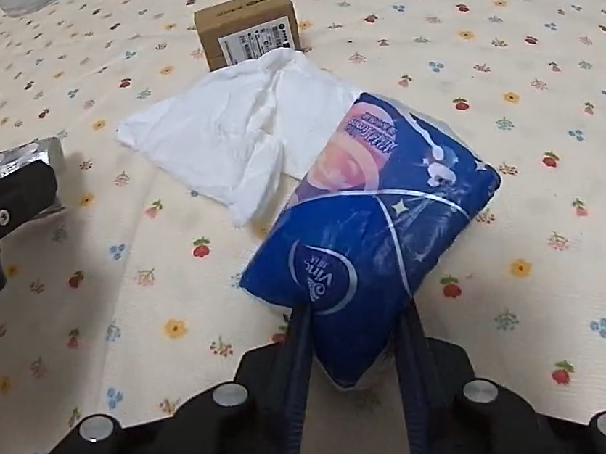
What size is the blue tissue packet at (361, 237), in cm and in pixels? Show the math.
Real span ≈ 6.0 cm
Edges: (312, 308), (438, 128)
Span in pixels = √((438 − 312)² + (308 − 128)²) = 220 px
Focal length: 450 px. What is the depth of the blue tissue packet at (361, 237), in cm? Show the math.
Distance from the camera = focal length × real span / span in pixels = 450 × 6.0 / 220 = 12.3 cm
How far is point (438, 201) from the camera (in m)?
0.113
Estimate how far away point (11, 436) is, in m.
0.110
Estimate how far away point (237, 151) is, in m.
0.166
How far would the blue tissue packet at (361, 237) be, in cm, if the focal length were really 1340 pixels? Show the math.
Distance from the camera = focal length × real span / span in pixels = 1340 × 6.0 / 220 = 36.5 cm
